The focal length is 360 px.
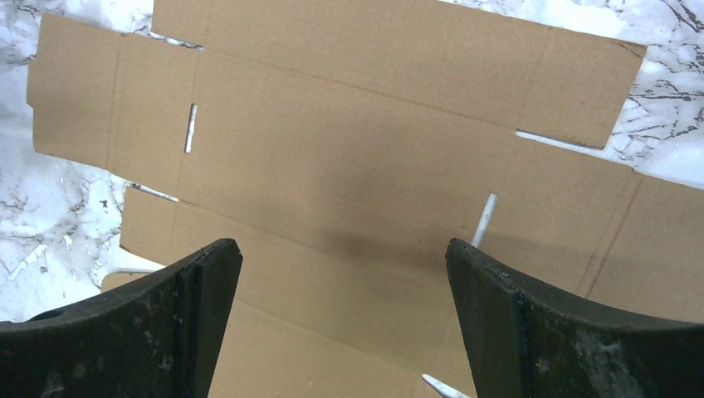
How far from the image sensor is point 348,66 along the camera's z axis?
188mm

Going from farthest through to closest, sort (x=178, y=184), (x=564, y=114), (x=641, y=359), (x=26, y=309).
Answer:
(x=26, y=309) → (x=178, y=184) → (x=564, y=114) → (x=641, y=359)

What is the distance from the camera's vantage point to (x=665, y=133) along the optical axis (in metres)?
0.158

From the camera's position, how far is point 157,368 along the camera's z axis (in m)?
0.089

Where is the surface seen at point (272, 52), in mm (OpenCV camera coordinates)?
(-45, -82, 197)

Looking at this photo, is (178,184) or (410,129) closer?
(410,129)

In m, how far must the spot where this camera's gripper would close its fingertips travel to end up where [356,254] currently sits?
0.055

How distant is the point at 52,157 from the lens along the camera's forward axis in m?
0.247

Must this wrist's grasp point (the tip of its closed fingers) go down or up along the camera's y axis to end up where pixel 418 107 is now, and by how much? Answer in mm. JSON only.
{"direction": "up", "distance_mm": 66}

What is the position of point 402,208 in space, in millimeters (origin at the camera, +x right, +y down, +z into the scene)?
(25, 4, 192)

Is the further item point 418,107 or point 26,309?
point 26,309

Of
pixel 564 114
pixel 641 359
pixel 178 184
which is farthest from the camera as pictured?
pixel 178 184

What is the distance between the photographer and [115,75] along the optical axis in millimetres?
224

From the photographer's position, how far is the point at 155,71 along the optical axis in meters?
0.216

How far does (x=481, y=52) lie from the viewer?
0.562ft

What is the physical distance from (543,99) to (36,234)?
345 millimetres

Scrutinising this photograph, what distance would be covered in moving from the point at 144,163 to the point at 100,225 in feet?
0.197

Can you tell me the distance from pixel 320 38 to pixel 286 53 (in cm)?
2.1

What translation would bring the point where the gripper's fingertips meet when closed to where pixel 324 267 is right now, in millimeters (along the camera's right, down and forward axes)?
(-12, 19, 60)

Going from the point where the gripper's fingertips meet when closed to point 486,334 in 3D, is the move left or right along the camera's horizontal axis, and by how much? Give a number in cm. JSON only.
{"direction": "right", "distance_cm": 4.4}

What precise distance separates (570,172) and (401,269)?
97mm

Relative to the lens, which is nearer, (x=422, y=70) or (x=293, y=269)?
(x=422, y=70)

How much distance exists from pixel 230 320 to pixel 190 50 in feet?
0.549

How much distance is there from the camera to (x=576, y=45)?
0.161 m

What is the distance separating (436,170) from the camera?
0.607 feet

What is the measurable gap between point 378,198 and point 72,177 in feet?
0.703

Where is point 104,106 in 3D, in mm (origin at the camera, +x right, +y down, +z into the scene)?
(-161, -61, 230)
